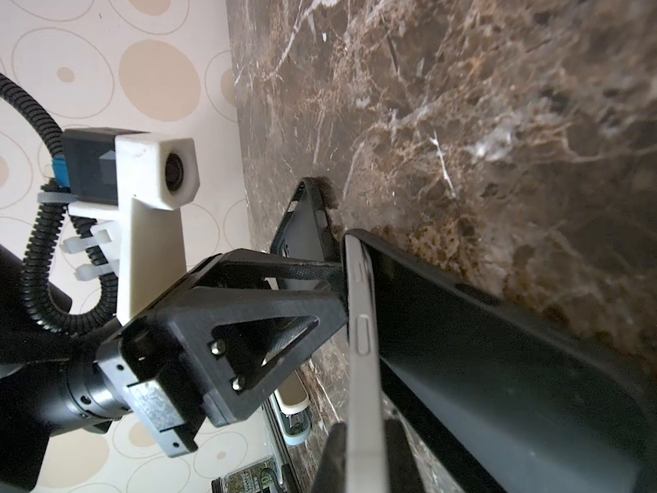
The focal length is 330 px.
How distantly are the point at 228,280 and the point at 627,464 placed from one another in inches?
7.52

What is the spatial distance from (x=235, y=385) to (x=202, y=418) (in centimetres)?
2.9

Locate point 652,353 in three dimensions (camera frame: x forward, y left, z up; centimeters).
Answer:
(6.4, -7.2, -2.2)

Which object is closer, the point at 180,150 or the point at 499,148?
the point at 499,148

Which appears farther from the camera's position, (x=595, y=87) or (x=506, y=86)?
(x=506, y=86)

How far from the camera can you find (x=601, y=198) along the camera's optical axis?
70 mm

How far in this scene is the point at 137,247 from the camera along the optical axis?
0.17 meters

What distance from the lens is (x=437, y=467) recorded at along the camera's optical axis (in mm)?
146

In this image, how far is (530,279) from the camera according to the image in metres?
0.09

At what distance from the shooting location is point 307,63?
234mm

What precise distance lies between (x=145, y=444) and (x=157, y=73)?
607 millimetres

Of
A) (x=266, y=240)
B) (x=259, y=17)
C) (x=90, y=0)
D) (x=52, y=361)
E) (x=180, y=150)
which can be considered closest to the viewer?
(x=180, y=150)

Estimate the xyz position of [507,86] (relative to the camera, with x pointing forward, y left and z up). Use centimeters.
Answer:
(9.0, -5.3, 4.4)

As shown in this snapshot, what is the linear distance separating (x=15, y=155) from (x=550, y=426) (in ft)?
2.15

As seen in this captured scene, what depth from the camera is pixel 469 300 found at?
10.5 cm

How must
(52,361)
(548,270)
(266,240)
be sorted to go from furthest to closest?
(266,240) > (52,361) > (548,270)

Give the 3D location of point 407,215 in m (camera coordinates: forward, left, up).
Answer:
(0.144, -0.037, 0.013)

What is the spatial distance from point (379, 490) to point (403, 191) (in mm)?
110

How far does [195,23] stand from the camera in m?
0.54

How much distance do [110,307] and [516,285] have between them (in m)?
0.20

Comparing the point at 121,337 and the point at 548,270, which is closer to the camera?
the point at 548,270

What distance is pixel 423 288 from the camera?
0.417 ft

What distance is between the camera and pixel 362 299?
0.392ft
